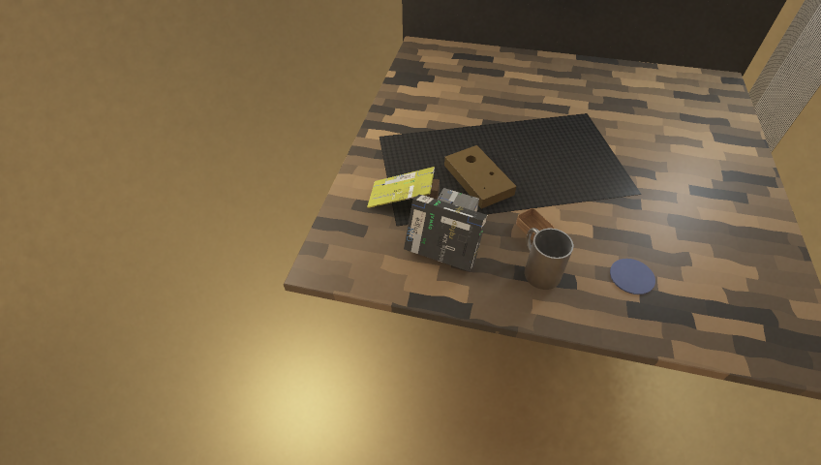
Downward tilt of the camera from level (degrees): 50°
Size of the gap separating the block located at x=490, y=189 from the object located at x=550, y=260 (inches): 6.3 inches
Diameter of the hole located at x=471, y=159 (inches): 1.1 inches
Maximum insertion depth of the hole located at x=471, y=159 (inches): 0.7 inches
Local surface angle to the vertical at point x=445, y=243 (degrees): 26°
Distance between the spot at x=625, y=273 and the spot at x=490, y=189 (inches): 14.7 inches
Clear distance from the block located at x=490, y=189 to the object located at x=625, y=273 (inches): 11.6 inches
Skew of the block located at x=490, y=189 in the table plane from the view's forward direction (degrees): 27°
